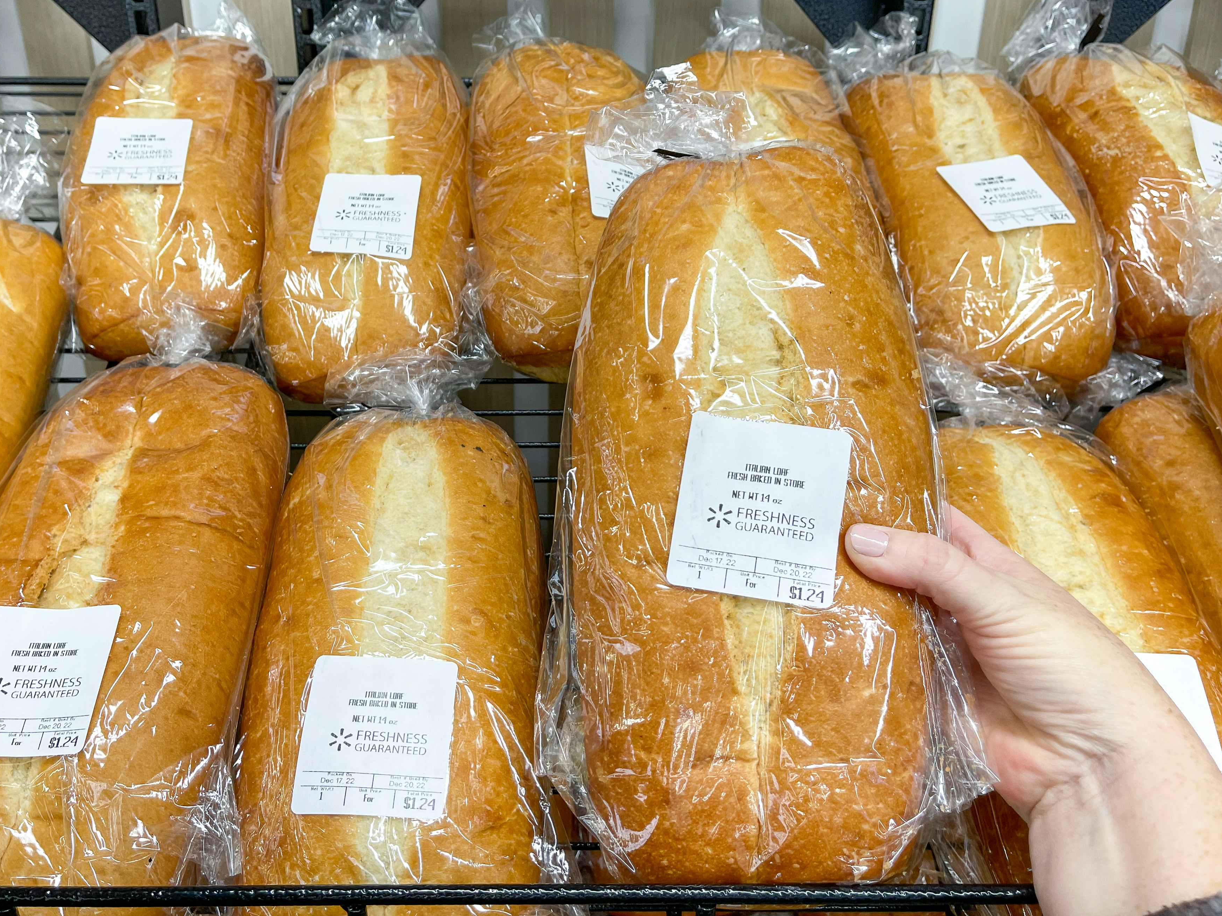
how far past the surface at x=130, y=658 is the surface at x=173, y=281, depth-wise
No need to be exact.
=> 134 mm
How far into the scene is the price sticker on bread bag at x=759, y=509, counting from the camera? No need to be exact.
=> 360 mm
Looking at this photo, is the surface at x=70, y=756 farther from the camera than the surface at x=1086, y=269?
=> no
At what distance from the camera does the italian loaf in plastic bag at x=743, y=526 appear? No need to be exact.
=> 360 mm
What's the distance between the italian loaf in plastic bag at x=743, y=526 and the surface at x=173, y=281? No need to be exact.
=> 325 mm
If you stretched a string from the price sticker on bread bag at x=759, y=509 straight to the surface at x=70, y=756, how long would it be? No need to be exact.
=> 258 mm
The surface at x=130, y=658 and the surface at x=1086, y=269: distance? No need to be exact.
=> 457 mm
